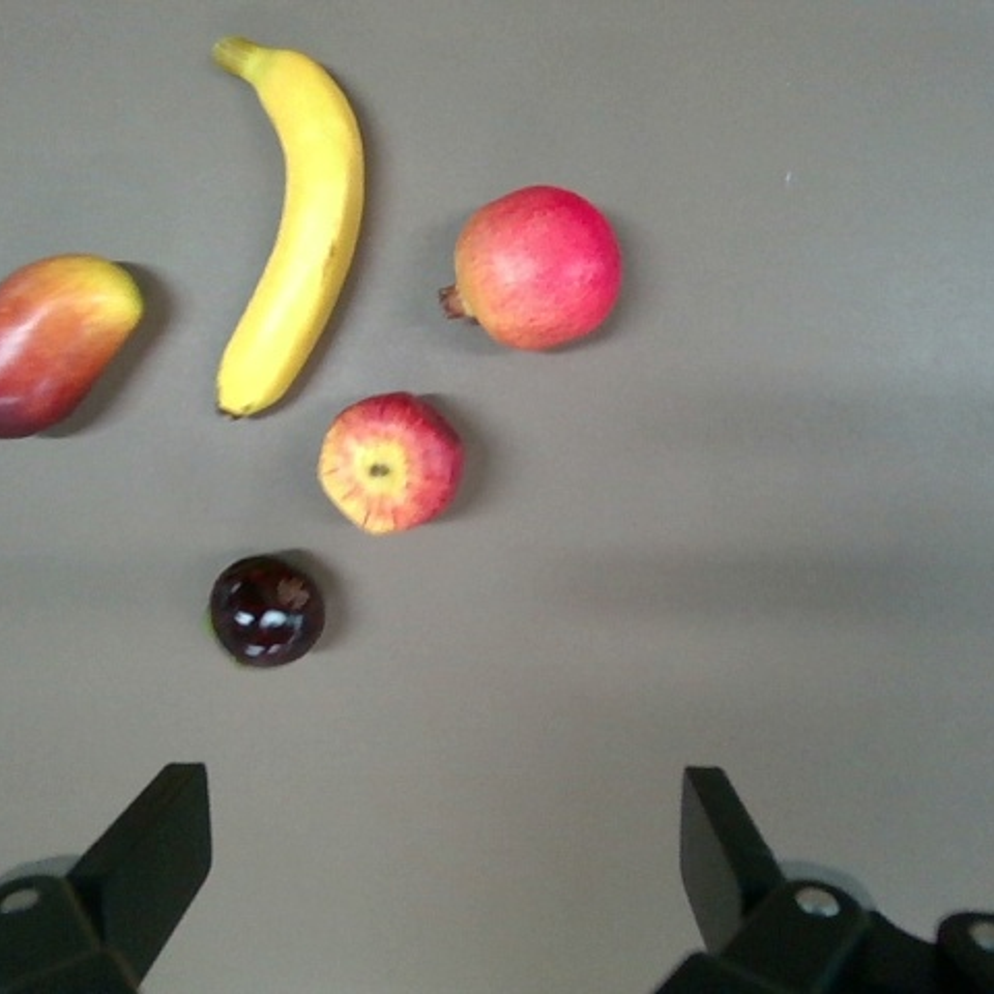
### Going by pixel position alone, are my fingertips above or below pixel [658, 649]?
below

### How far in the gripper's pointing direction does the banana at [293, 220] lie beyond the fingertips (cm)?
24.3

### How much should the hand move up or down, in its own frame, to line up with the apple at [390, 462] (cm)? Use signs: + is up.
6.3

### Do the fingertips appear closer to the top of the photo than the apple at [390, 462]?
no

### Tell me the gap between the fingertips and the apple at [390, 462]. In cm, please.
23.4

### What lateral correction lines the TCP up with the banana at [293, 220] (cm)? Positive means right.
-8.9

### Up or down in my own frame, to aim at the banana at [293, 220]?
up

